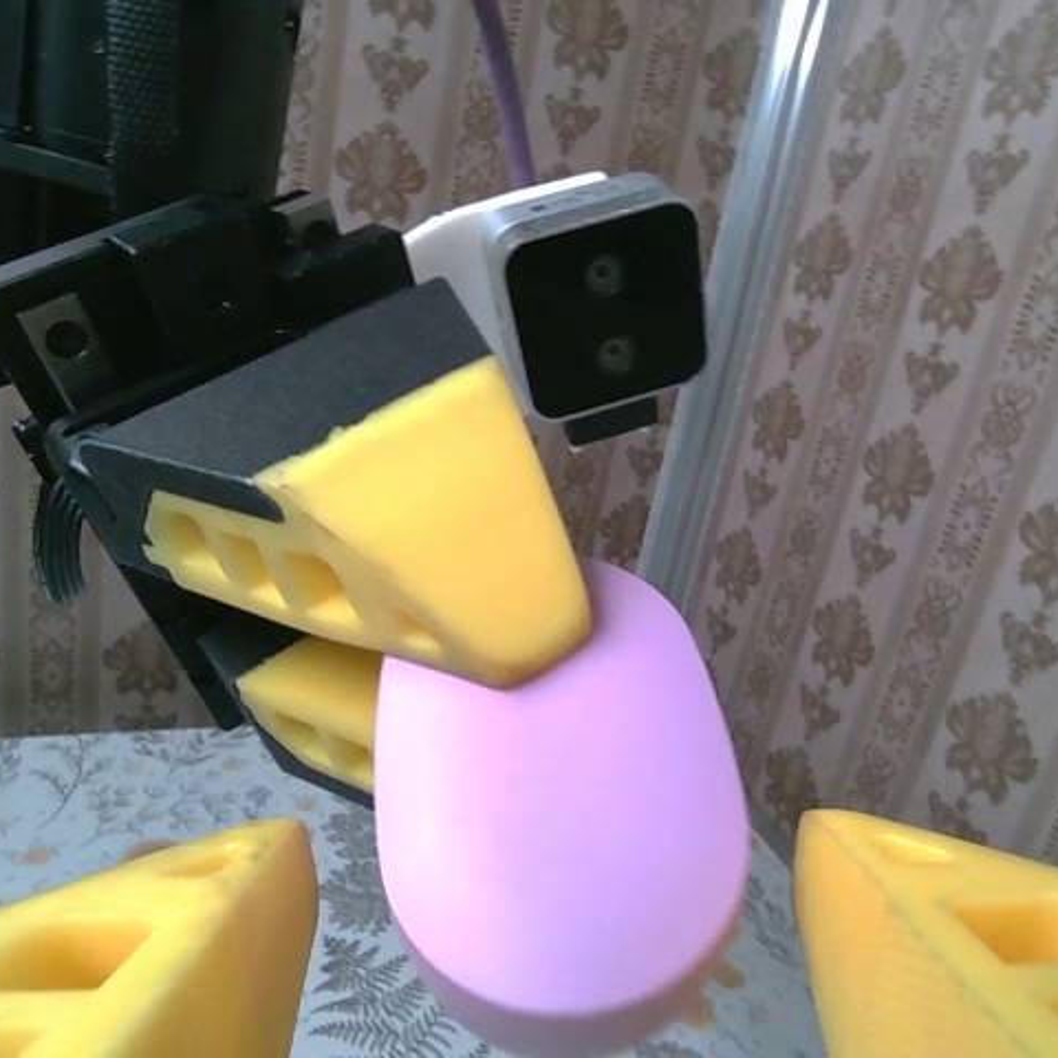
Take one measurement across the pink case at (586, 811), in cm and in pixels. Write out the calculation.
Real span ~ 3.8 cm
Edges: (384, 879), (735, 762)
Span in the image = sqrt((735 - 384)**2 + (879 - 762)**2) = 370 px
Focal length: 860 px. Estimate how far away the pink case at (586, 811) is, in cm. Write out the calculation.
Depth = focal length * real span / span in the image = 860 * 3.8 / 370 = 8.8 cm
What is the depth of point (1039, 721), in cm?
51.4
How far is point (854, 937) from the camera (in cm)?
7.9
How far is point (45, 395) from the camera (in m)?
0.13
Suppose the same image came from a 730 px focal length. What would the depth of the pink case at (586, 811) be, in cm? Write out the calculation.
Depth = focal length * real span / span in the image = 730 * 3.8 / 370 = 7.5 cm
